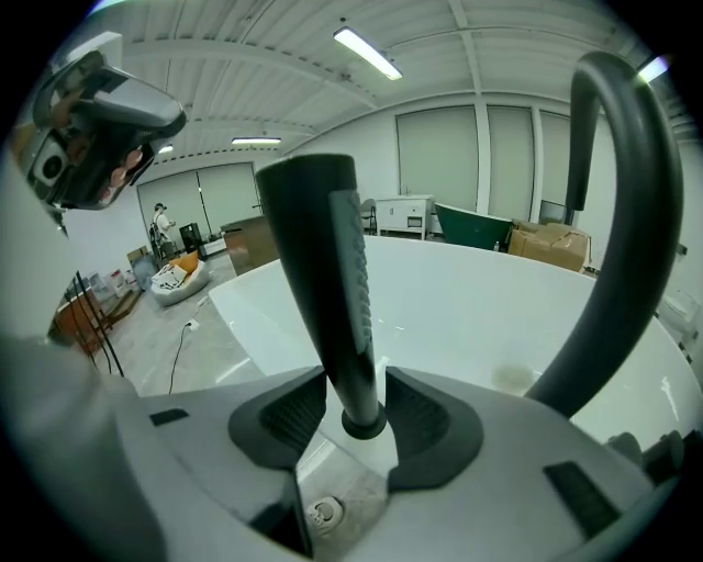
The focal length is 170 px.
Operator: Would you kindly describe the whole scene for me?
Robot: A fisheye wrist camera looks out over a large, glossy white surface with a curved edge, in a bright room with a white ceiling and strip lights. A dark cylindrical object with a grey textured strip stands in the foreground, and a thick black curved piece is on the right. In the background there are a white cabinet, a dark green tub-like object, cardboard packaging, pale window coverings and a person standing on the left.
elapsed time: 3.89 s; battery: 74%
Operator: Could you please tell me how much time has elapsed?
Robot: The elapsed time is 3.89 s.
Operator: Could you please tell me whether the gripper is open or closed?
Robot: The gripper is partly closed, with its jaws on either side of a dark cylindrical object.
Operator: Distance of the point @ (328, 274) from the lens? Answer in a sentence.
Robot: The point @ (328, 274) appears at a camera distance of 0.06m.
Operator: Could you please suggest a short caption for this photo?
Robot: Wrist-camera view of a bright indoor workspace
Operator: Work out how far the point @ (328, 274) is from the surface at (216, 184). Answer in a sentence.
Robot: The actual distance between the point @ (328, 274) and the surface at (216, 184) is close to 6.16m.
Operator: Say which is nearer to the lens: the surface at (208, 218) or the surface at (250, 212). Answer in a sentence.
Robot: Of the two, the surface at (208, 218) and the surface at (250, 212), the one nearest the camera is the surface at (208, 218).
